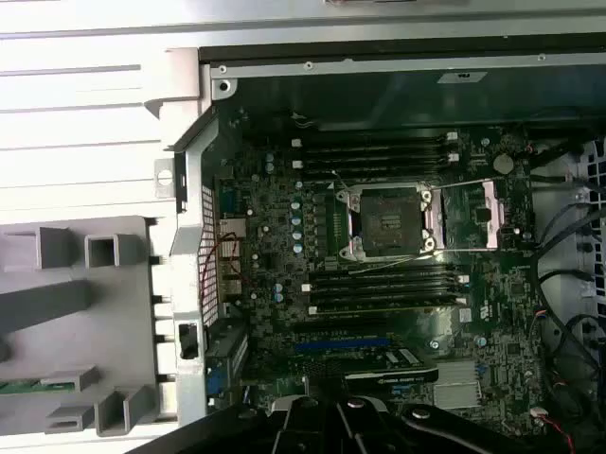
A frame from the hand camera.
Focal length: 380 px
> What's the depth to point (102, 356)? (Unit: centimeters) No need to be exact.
roughly 37cm
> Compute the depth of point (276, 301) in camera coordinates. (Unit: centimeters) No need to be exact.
roughly 35cm
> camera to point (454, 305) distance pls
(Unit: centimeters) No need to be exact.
roughly 35cm
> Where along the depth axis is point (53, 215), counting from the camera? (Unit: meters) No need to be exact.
roughly 0.38m
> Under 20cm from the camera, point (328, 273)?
no
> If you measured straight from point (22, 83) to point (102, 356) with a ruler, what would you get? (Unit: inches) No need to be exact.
roughly 11in
